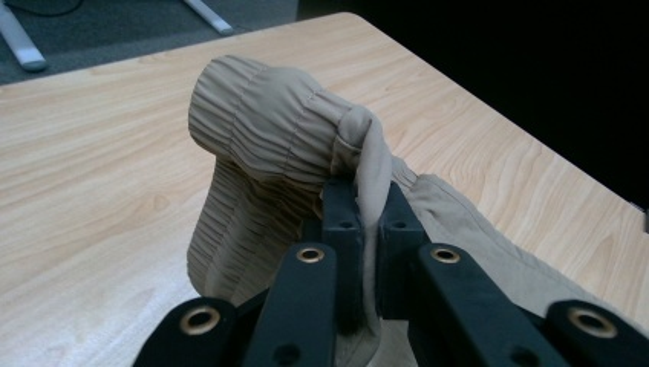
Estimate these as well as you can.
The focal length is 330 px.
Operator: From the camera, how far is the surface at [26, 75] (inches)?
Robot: 44.2 inches
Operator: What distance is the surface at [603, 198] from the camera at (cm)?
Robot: 39.4 centimeters
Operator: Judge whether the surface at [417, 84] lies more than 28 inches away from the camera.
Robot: no
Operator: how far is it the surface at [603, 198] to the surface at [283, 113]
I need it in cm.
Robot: 45.2 centimeters
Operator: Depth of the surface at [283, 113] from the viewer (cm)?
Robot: 10.7 centimeters
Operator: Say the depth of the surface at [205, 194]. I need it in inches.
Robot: 10.5 inches
